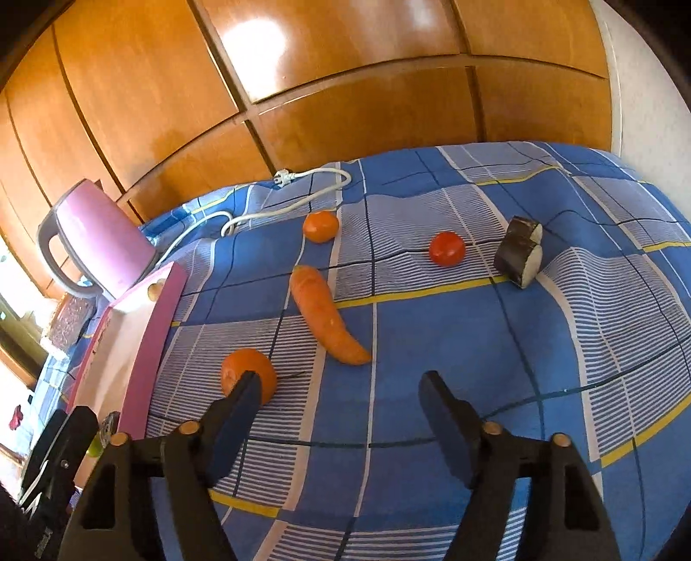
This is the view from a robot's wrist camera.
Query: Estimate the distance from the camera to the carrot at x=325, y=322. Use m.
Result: Roughly 0.179 m.
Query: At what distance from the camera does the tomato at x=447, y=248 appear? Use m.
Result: Roughly 0.192 m.
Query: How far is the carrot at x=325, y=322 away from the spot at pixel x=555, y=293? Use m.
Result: Roughly 0.163 m.
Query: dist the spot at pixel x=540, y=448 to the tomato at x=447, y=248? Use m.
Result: Roughly 0.162 m.
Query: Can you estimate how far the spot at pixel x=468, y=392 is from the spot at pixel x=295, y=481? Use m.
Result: Roughly 0.111 m.
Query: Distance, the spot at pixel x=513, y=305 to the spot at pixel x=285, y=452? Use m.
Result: Roughly 0.178 m.
